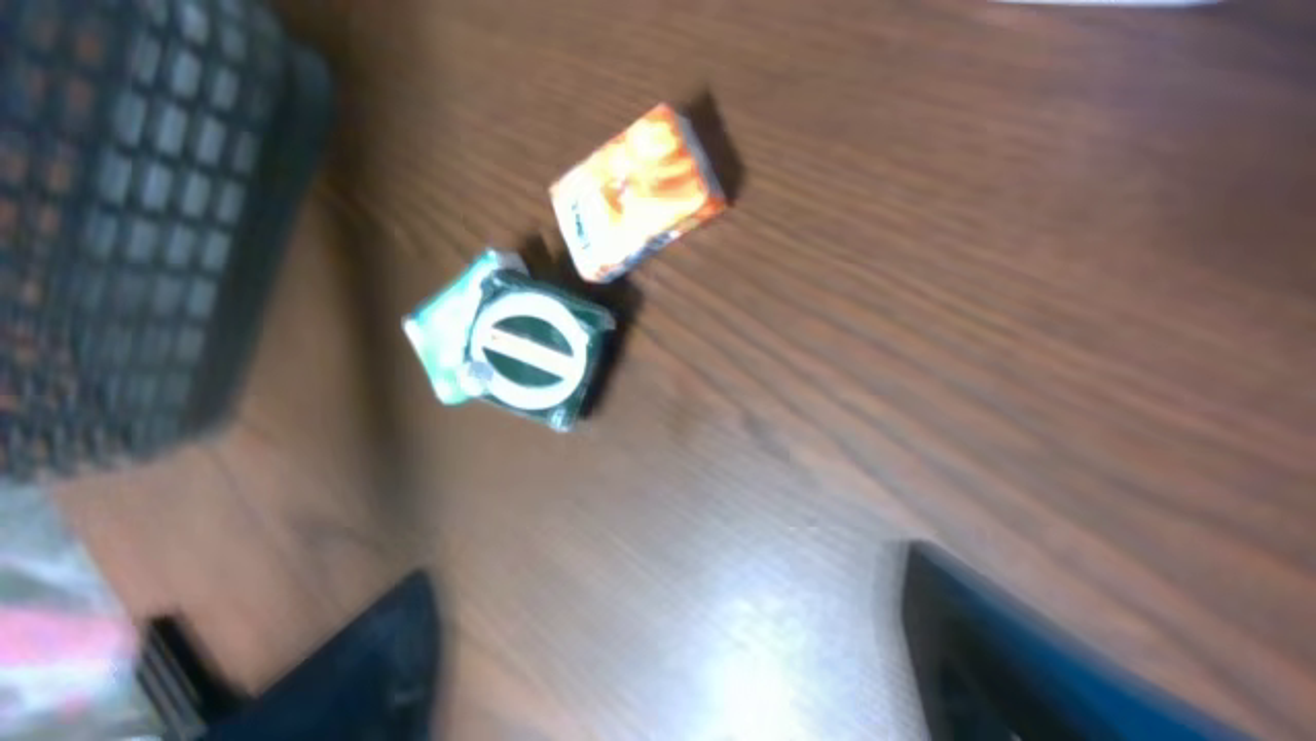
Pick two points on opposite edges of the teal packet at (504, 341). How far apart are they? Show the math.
Actual span ≈ 6.6 cm
Edge pixels: (476, 399), (534, 281)
Span in pixels = √((534 − 476)² + (399 − 281)²) = 131 px
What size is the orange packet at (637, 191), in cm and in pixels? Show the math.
Actual span ≈ 7.7 cm
Edge pixels: (564, 237), (702, 151)
Span in pixels = √((702 − 564)² + (237 − 151)²) = 163 px
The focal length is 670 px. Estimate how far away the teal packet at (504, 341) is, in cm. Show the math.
Depth = focal length × actual span ÷ span in pixels = 670 × 6.6 ÷ 131 = 33.8 cm
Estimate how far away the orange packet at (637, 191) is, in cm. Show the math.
Depth = focal length × actual span ÷ span in pixels = 670 × 7.7 ÷ 163 = 31.7 cm
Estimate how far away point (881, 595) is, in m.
0.27
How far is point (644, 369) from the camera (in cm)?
33.0
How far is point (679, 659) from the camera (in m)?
0.31
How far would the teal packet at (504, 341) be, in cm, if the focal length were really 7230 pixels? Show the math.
Depth = focal length × actual span ÷ span in pixels = 7230 × 6.6 ÷ 131 = 364.3 cm
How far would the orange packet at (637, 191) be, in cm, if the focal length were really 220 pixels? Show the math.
Depth = focal length × actual span ÷ span in pixels = 220 × 7.7 ÷ 163 = 10.4 cm
